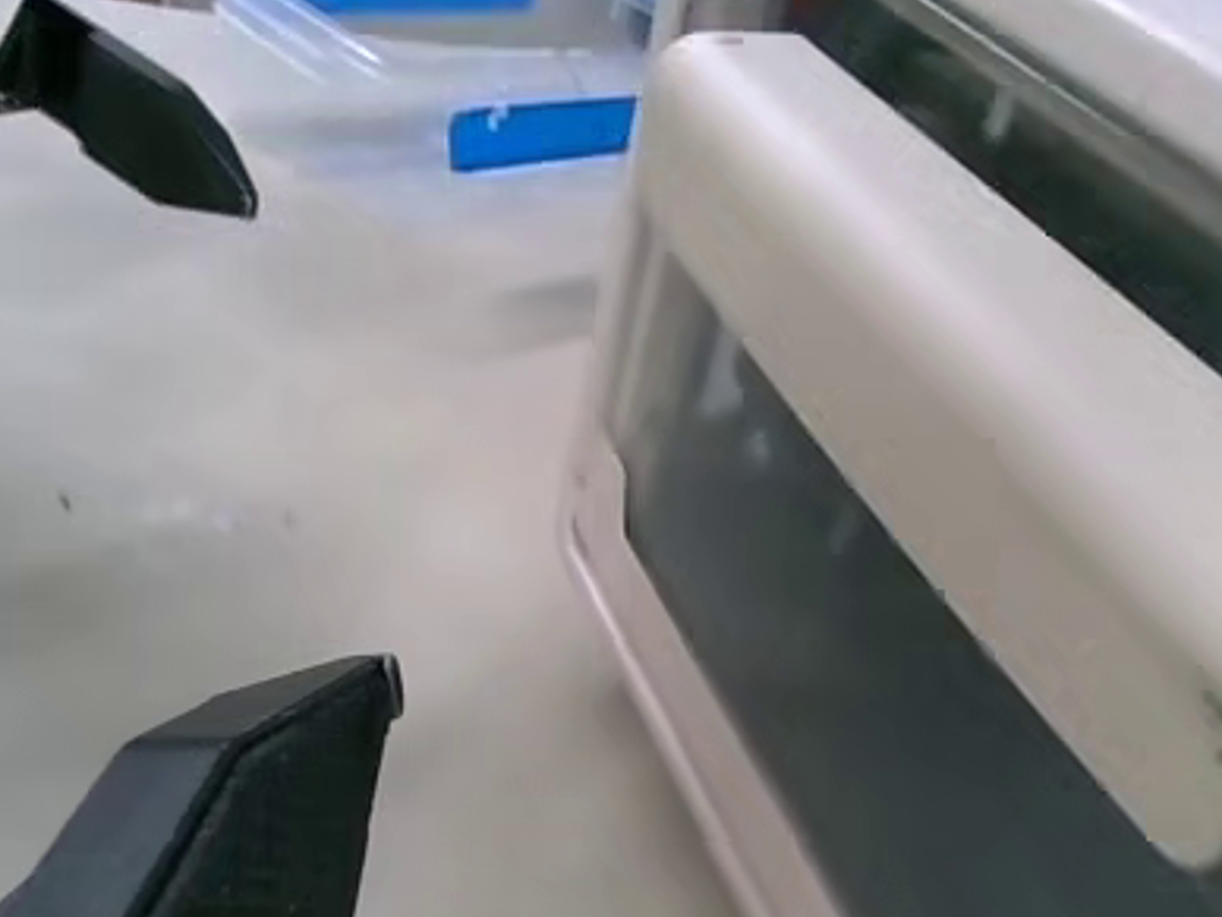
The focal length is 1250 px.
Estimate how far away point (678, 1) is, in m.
0.225
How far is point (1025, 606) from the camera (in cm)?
11.0
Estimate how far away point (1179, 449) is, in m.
0.103
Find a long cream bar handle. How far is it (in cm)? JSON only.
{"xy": [1015, 436], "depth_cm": 10.9}
